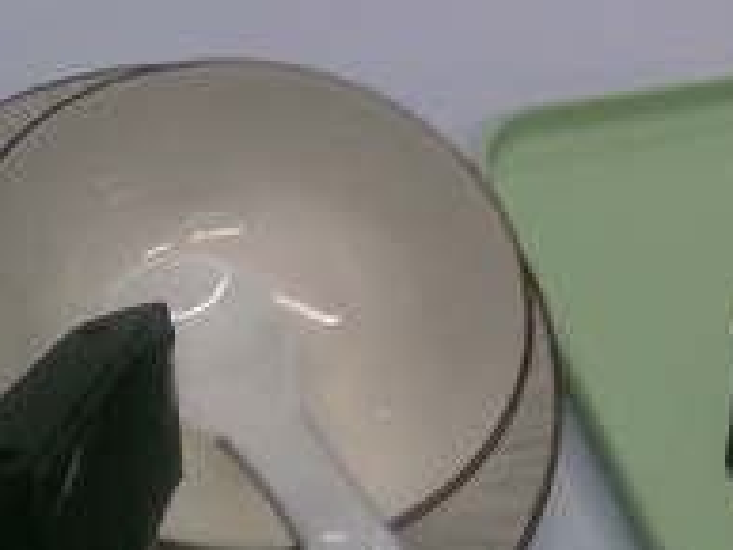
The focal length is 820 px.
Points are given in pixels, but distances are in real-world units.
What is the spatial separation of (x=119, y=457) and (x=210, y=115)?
130 millimetres

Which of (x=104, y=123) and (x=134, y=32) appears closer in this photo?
(x=104, y=123)

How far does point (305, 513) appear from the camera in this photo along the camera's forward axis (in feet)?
0.445

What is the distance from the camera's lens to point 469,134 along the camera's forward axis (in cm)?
29.2

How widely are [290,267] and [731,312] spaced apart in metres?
0.152

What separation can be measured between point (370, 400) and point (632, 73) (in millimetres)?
198

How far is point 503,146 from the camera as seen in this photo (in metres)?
0.285

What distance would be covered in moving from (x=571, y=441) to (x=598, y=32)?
0.181 metres

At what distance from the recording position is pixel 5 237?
0.168 meters

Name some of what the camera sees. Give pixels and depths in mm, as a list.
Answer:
- bowl [377, 225]: 201 mm

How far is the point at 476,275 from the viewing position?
18.3 cm

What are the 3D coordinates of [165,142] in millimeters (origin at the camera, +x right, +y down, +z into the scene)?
(-48, -32, 197)

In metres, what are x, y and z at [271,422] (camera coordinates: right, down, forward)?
(-0.018, 0.028, 0.157)

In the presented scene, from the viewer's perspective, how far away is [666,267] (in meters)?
0.273

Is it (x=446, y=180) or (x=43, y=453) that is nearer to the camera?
(x=43, y=453)

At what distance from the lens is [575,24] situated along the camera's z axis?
1.096 feet

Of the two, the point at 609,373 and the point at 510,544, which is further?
the point at 609,373

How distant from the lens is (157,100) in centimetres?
19.2
